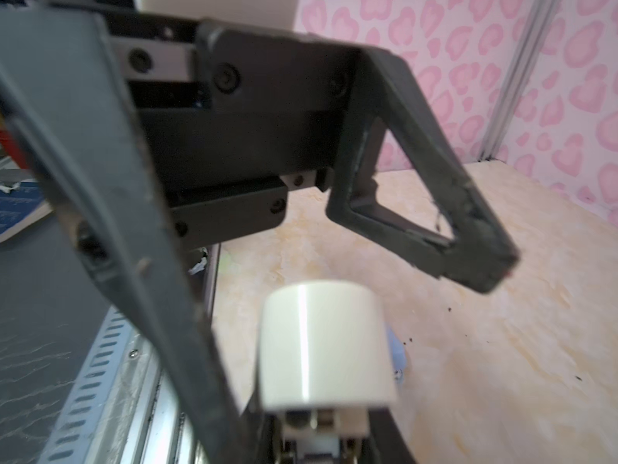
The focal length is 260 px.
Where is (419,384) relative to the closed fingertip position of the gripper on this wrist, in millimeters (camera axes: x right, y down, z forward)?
(114, 98, 174)

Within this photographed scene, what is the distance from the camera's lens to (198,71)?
0.08 meters

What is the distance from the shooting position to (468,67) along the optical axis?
2.036 feet

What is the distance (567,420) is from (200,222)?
363 millimetres

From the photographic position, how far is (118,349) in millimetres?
301

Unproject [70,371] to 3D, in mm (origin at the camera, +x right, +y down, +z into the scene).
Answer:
(-257, 140, 284)

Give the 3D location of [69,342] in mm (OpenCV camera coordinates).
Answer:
(-281, 121, 309)

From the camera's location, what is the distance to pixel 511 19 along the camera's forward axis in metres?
0.58

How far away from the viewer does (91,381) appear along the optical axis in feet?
0.90

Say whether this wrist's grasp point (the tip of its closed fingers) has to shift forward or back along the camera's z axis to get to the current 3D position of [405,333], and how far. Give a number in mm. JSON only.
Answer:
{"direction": "forward", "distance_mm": 218}

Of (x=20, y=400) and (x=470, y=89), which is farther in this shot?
(x=470, y=89)

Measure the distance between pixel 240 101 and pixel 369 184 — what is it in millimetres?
61

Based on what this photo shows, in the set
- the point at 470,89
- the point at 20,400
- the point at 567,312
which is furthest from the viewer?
the point at 470,89

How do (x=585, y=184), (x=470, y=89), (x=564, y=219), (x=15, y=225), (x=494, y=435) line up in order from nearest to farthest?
(x=494, y=435) < (x=15, y=225) < (x=564, y=219) < (x=585, y=184) < (x=470, y=89)

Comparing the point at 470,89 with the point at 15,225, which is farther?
the point at 470,89

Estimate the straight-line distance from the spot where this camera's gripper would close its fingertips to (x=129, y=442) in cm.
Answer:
25.0

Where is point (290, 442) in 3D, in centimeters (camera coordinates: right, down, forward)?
(-0.4, 4.7, 6.2)

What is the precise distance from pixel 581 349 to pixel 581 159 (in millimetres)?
445

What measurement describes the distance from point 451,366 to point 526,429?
7.2cm

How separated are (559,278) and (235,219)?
1.578ft

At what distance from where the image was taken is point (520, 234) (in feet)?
1.48

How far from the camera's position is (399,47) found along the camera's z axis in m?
0.57

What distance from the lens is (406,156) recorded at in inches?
3.25

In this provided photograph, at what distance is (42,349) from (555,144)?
96.2 centimetres

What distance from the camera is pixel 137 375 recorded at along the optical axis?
27.9cm

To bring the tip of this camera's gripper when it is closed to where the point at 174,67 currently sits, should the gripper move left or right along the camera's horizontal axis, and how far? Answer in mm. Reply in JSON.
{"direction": "left", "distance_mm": 39}

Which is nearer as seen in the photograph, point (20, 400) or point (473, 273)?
point (473, 273)
